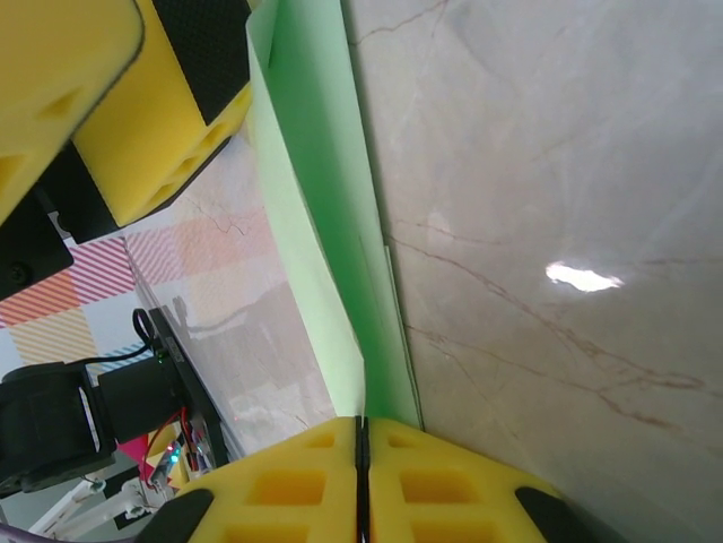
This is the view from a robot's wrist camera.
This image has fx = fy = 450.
Query: The surface at (x=588, y=419) or the surface at (x=346, y=209), which one's closer?
Result: the surface at (x=588, y=419)
Query: Depth to the surface at (x=686, y=401), please. Measure in centimeters.
Result: 4.4 cm
Query: How far is the surface at (x=20, y=265) from where the picture was taken? Measure in centimeters.
Result: 11.0 cm
Query: How far does the camera sit from the surface at (x=183, y=447)? Measure in centimeters.
Result: 41.4 cm
Query: Which is further into the scene, the surface at (x=71, y=191) or the surface at (x=360, y=78)?
Result: the surface at (x=71, y=191)
